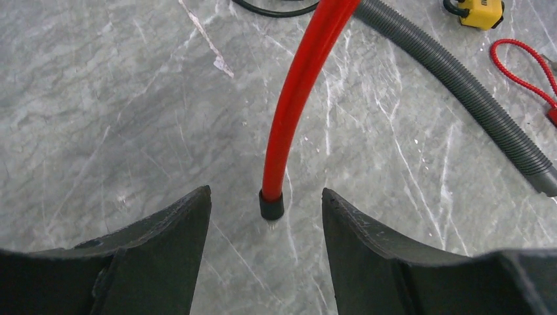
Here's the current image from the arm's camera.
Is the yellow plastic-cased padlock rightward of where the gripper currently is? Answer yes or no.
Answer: yes
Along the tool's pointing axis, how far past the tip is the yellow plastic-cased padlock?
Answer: 27.2 centimetres
